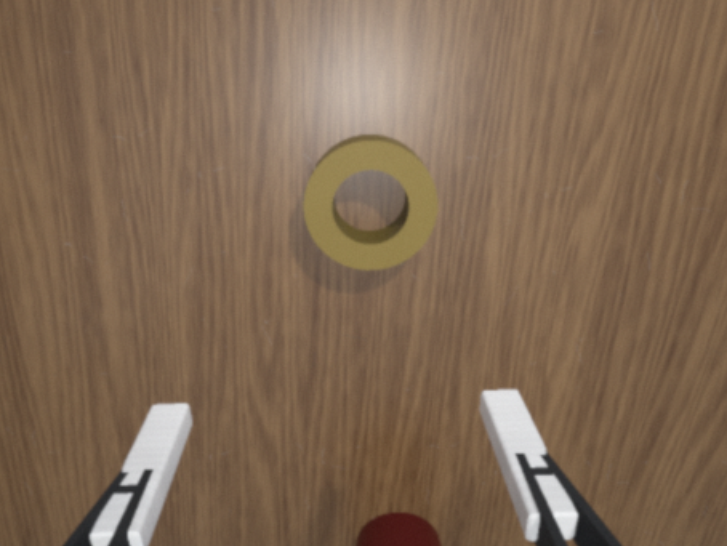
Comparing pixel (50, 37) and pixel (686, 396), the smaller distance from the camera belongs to pixel (50, 37).
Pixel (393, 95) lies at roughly 217 millimetres from the camera.
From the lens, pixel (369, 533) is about 297 millimetres away.
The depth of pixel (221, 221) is 237 millimetres.
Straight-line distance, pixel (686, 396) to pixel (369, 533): 181 millimetres.
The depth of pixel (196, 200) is 233 millimetres.
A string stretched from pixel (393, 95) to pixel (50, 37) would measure 143 millimetres.
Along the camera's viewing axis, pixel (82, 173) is 228 millimetres out.
